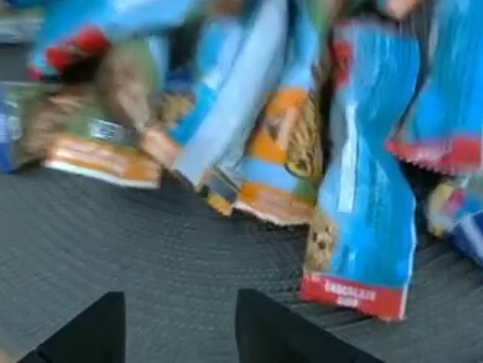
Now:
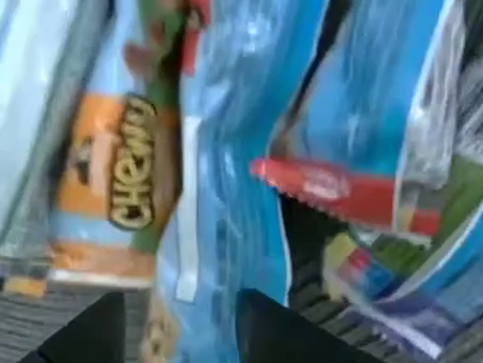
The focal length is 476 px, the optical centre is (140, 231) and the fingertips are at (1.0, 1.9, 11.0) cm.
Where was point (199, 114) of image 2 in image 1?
[351, 107]
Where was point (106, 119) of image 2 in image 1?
[295, 101]
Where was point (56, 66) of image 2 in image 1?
[266, 71]
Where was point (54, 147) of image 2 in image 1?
[256, 117]
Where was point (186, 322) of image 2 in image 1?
[347, 227]
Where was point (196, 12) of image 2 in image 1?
[342, 61]
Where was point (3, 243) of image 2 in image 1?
[222, 162]
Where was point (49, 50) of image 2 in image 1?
[260, 63]
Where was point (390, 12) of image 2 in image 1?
[463, 61]
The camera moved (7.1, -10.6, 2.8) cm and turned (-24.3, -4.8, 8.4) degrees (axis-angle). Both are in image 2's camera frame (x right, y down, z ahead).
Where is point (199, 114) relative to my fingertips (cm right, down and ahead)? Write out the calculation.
In image 1: (351, 107)
Lens distortion: small
Without the rotation = (351, 107) rotated by (24.3, 4.8, -8.4) degrees = (422, -214)
Parallax in y = -214 - 114 = -328 px
Pixels from centre = -214 - 231 = -445 px
Depth = (focal length × move down - pixels from centre × move ahead) / parallax = (476 × (-10.6) - (-445) × 2.8) / (-328) = (-5045.6 - (-1246)) / (-328) = -3799.6 / (-328) = 11.6 cm
Right of the camera = (x - centre x) × depth / focal length = (199 - 140) × 11.6 / 476 = 1.4 cm
Down from the camera = (y - centre y) × depth / focal length = (114 - 231) × 11.6 / 476 = -2.9 cm
Offset = (right, down, depth) - fingertips = (1.4, -2.9, 11.6) - (1.0, 1.9, 11.0) = (0.4, -4.8, 0.6) cm
Is that point where the fingertips would close? no
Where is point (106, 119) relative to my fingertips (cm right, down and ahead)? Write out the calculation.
In image 1: (295, 101)
Lens distortion: small
Without the rotation = (295, 101) rotated by (24.3, 4.8, -8.4) degrees = (345, -208)
Parallax in y = -208 - 119 = -327 px
Pixels from centre = -208 - 231 = -439 px
Depth = (focal length × move down - pixels from centre × move ahead) / parallax = (476 × (-10.6) - (-439) × 2.8) / (-327) = (-5045.6 - (-1229.2)) / (-327) = -3816.4 / (-327) = 11.7 cm
Right of the camera = (x - centre x) × depth / focal length = (106 - 140) × 11.7 / 476 = -0.8 cm
Down from the camera = (y - centre y) × depth / focal length = (119 - 231) × 11.7 / 476 = -2.8 cm
Offset = (right, down, depth) - fingertips = (-0.8, -2.8, 11.7) - (1.0, 1.9, 11.0) = (-1.8, -4.7, 0.7) cm
Is that point where the fingertips would close? no
